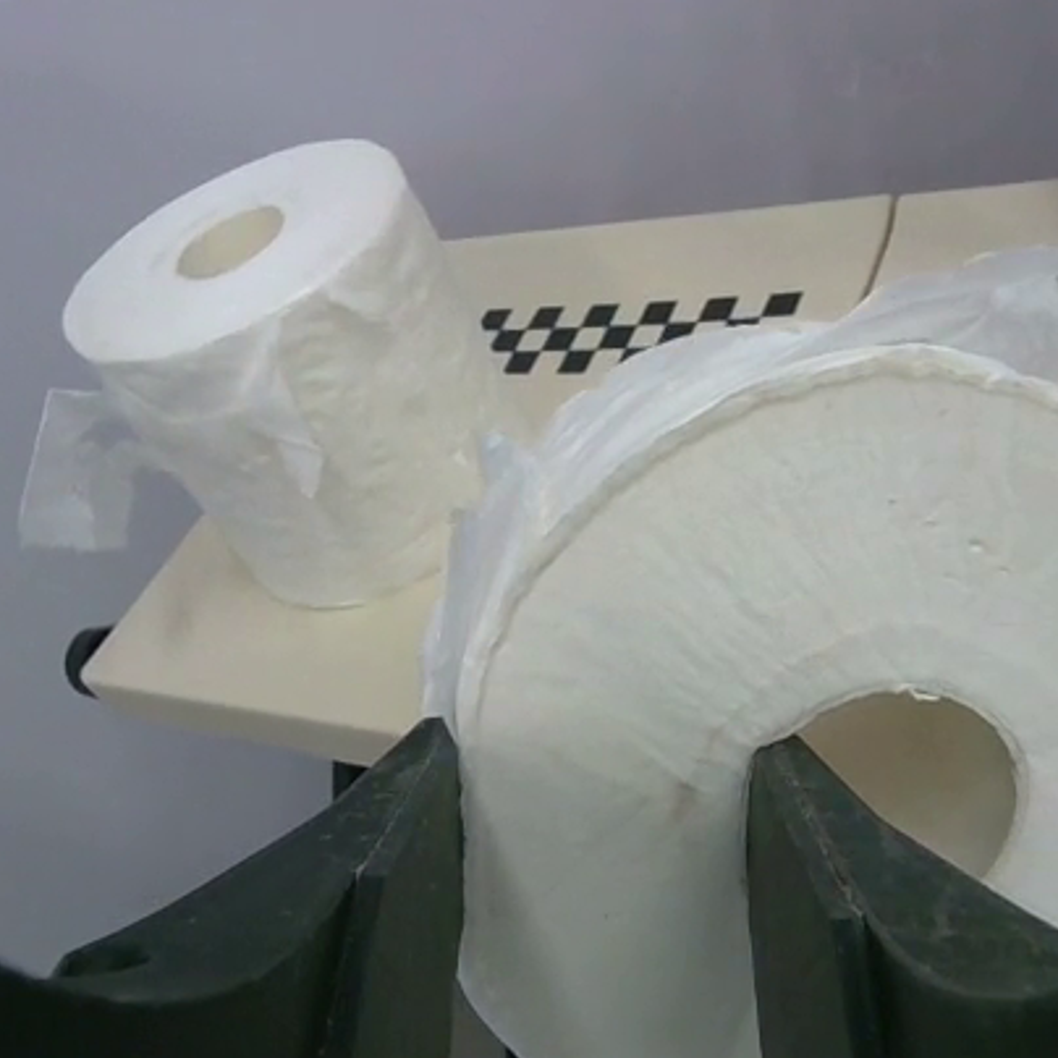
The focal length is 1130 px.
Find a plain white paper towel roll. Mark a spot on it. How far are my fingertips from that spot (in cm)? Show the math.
Where the fingertips would meet: at (599, 742), depth ≈ 14.9 cm
Plain white paper towel roll: at (273, 323), depth ≈ 29.4 cm
Forward = object depth - fingertip depth = 29.4 - 14.9 = 14.5 cm
Right of the fingertips ≈ -8.8 cm
Down from the fingertips ≈ -9.1 cm
Distance = √(forward² + right² + down²) = √(14.5² + (-8.8)² + (-9.1)²) = 19.2 cm
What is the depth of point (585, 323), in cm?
42.7
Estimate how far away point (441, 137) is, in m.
0.547
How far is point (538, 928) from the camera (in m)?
0.141
